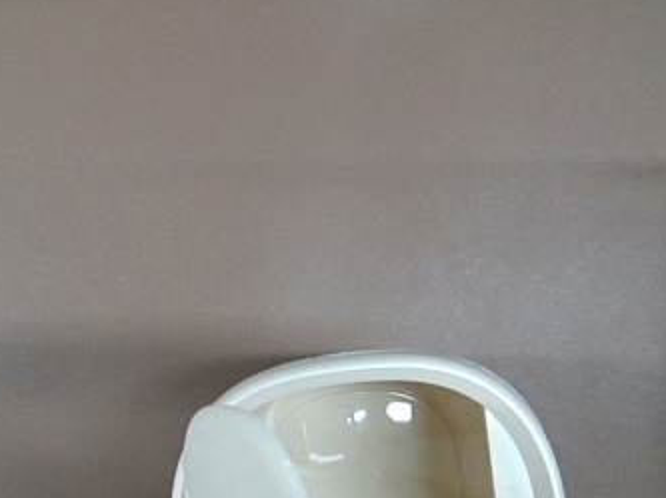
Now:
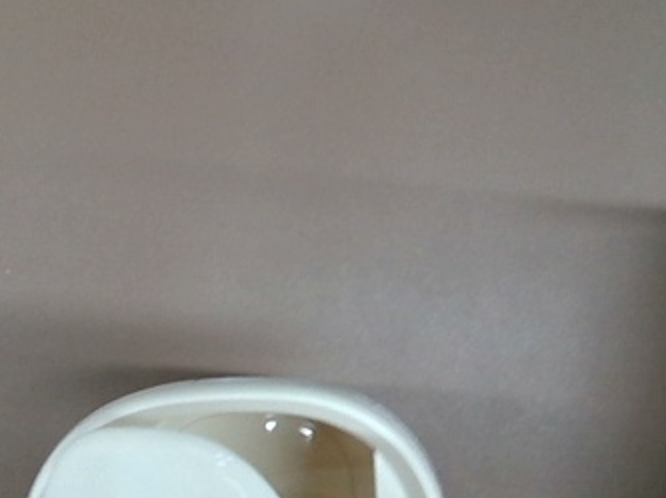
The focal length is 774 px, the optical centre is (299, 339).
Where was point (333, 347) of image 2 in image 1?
[428, 323]
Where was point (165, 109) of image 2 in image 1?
[252, 115]
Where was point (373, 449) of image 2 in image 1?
[482, 406]
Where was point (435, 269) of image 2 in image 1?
[520, 241]
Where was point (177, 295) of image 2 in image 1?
[277, 287]
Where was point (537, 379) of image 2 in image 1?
[629, 338]
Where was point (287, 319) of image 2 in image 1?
[382, 300]
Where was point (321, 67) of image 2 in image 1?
[395, 60]
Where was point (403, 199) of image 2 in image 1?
[484, 177]
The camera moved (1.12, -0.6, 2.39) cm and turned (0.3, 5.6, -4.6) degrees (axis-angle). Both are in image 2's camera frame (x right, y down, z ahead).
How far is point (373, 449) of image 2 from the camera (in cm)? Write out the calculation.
In image 1: (482, 406)
Lens distortion: small
Corrected for the turn = (482, 406) rotated by (-0.3, -5.6, 4.6) degrees = (398, 420)
Disparity in y = 420 − 449 = -29 px
Pixels from centre = 420 − 339 = 81 px
Depth = (focal length × move down − pixels from centre × move ahead) / disparity = (774 × (-0.6) − 81 × 2.39) / (-29) = (-464.4 − 193.59) / (-29) = -657.99 / (-29) = 22.7 cm
